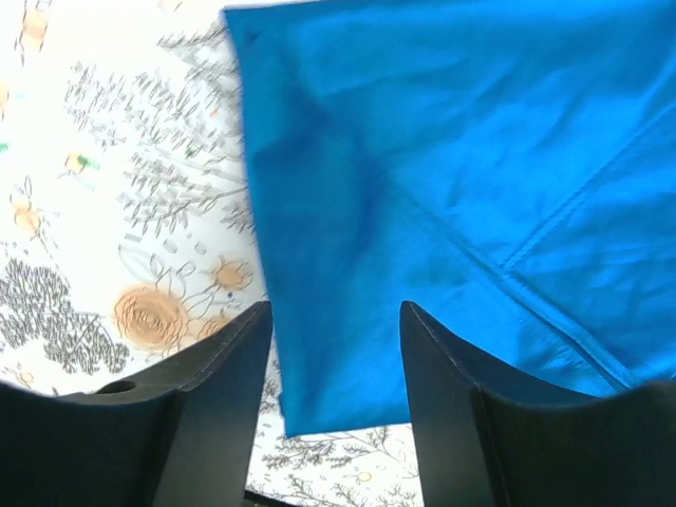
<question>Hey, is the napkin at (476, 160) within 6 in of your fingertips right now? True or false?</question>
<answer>True</answer>
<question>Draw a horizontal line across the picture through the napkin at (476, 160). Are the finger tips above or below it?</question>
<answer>Below</answer>
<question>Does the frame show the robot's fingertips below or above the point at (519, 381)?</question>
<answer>Above</answer>
